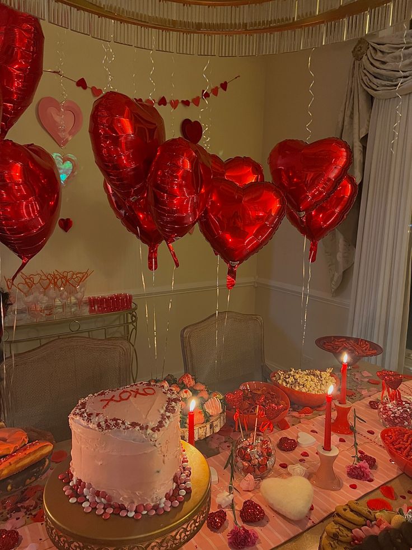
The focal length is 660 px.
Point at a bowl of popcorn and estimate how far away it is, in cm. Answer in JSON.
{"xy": [305, 385], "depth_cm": 247.9}
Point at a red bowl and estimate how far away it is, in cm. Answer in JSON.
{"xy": [304, 394], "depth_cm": 243.4}
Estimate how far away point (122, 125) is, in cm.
182.5
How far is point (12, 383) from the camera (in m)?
2.435
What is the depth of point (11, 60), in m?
1.784
